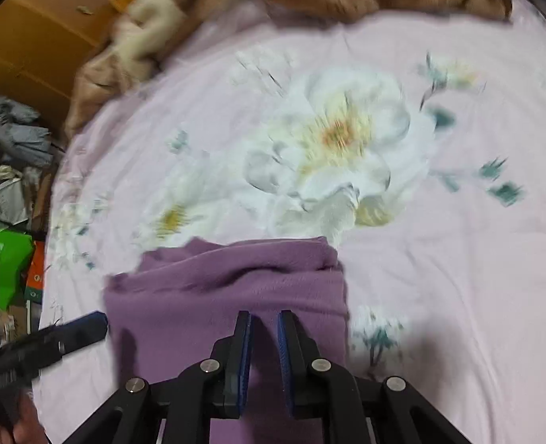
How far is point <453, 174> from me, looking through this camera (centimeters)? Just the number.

15.8

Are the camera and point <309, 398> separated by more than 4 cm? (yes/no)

Yes

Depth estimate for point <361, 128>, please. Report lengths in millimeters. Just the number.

214

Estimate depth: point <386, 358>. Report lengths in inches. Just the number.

5.5

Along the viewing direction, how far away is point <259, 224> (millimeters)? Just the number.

228

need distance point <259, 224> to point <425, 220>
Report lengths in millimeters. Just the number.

145

